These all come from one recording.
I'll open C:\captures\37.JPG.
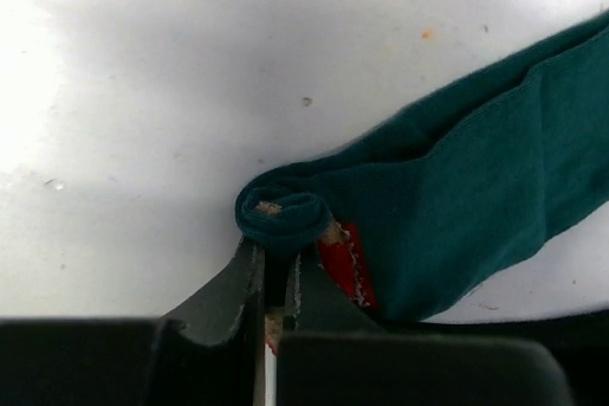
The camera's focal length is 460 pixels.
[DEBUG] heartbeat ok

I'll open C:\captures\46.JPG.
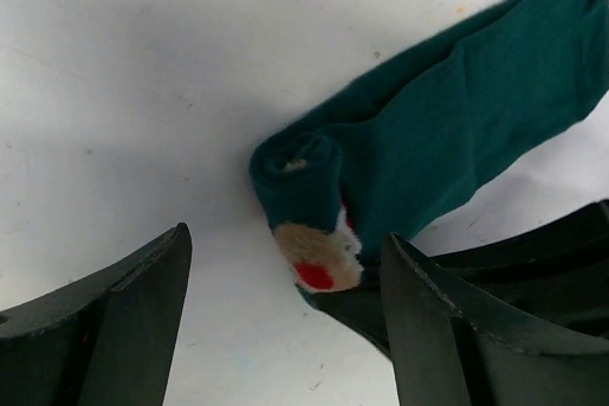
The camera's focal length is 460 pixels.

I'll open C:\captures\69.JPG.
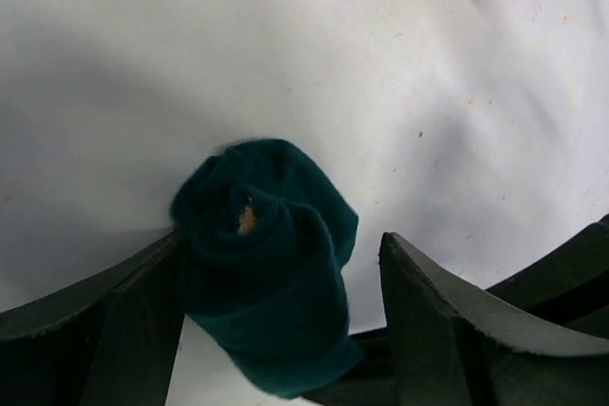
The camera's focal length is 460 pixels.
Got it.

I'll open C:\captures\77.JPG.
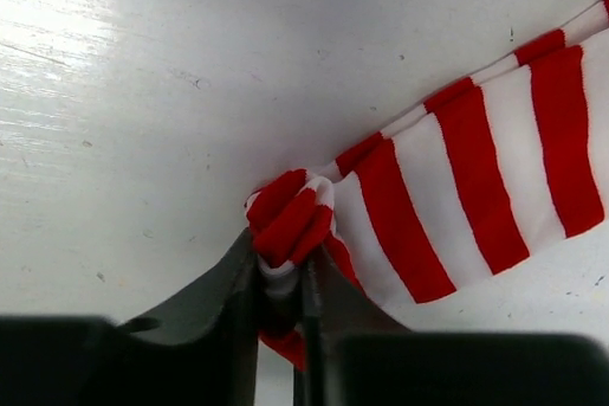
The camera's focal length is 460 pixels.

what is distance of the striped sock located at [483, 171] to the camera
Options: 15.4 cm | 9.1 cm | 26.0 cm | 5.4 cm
15.4 cm

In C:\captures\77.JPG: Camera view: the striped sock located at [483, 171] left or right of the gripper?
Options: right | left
right

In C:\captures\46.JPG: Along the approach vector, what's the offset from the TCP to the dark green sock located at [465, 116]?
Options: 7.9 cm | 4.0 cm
7.9 cm

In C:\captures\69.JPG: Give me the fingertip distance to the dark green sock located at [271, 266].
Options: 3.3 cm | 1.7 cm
1.7 cm

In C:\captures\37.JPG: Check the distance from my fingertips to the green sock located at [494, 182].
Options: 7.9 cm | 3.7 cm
7.9 cm

